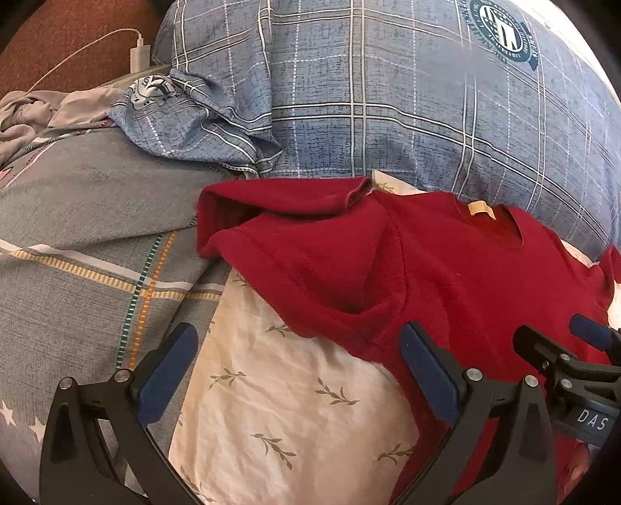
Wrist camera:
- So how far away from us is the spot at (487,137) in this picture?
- About 21.2 cm.
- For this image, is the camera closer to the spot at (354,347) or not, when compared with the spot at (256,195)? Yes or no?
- Yes.
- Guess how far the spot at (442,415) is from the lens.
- About 5.8 cm.
